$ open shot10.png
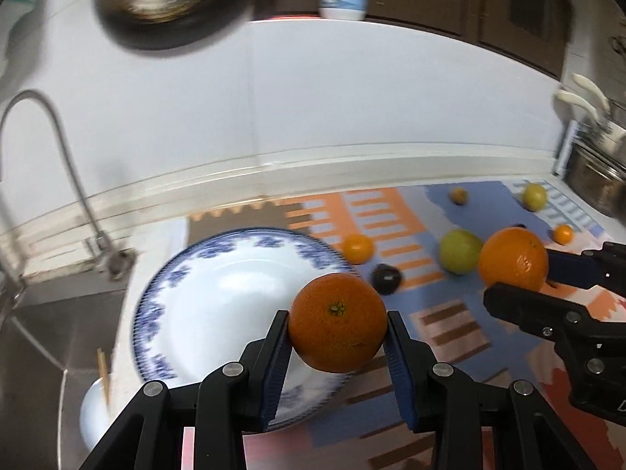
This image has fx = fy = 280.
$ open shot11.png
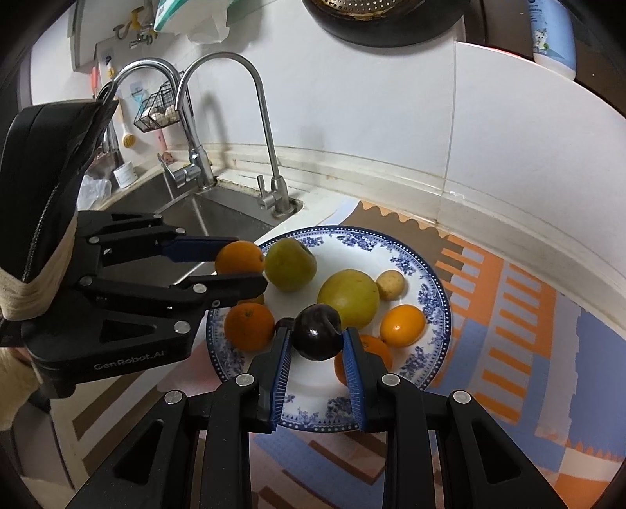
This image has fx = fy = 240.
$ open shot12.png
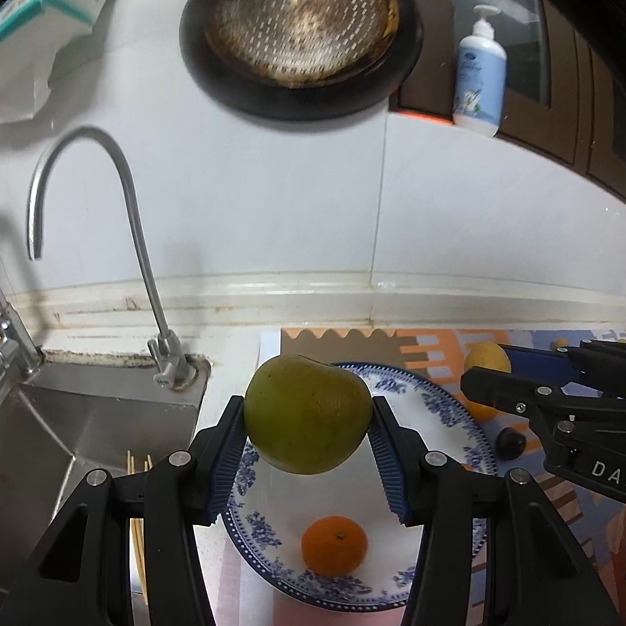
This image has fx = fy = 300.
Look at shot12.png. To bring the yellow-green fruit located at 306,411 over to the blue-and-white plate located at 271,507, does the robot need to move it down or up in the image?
down
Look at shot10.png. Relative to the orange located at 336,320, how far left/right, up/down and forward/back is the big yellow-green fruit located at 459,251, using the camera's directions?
right by 12.2 cm, up by 2.3 cm, forward by 16.0 cm
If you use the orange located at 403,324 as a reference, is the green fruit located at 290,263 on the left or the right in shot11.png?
left
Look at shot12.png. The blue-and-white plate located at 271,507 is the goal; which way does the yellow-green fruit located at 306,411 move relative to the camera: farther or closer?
farther
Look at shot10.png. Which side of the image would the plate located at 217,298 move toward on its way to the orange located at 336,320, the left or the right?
right
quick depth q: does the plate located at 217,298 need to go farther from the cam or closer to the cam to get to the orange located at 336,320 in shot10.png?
closer
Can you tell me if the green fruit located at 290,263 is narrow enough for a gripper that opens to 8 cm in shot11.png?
yes
